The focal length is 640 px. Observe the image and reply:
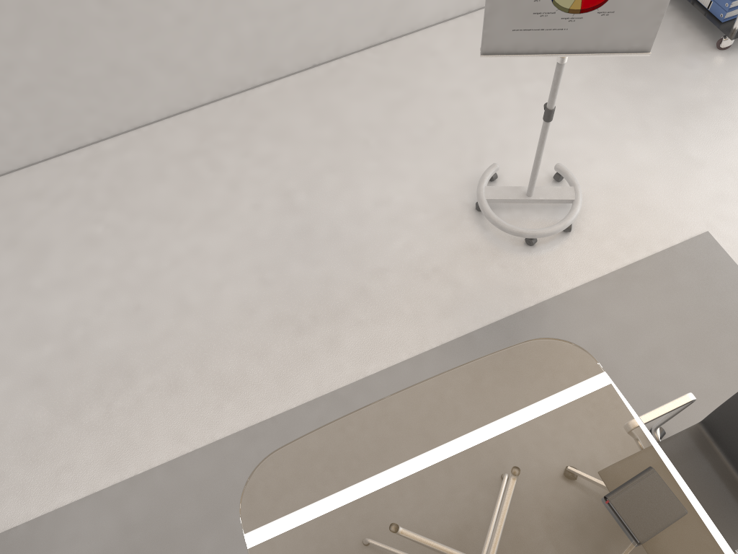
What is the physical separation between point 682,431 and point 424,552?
1113mm

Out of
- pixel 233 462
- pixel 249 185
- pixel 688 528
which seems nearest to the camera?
pixel 688 528

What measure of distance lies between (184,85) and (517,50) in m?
2.16

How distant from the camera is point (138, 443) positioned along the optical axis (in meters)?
2.94

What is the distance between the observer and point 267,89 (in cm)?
405

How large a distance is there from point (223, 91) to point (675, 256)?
2.79 m

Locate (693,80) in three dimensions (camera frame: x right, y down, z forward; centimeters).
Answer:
(195, -118, 384)

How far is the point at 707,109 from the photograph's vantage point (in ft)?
12.2

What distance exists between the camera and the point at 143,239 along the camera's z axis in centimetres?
352

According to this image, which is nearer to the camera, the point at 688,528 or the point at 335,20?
the point at 688,528

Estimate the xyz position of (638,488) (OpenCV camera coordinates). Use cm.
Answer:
(83, 65, 198)

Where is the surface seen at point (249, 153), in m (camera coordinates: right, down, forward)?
(-0.71, -0.73, 3.79)

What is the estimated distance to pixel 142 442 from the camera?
294 cm

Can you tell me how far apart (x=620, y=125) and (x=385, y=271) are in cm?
165

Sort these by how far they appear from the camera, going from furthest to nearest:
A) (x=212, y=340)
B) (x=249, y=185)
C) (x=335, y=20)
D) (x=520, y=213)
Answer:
(x=335, y=20) → (x=249, y=185) → (x=520, y=213) → (x=212, y=340)

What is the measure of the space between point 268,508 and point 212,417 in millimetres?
1015

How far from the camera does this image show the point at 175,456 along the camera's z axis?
9.51 ft

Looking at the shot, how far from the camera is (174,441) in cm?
294

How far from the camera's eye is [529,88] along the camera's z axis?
12.8 ft

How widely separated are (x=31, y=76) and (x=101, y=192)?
0.70 m

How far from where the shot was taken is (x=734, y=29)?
12.5 feet

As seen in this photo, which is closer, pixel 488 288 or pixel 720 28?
pixel 488 288
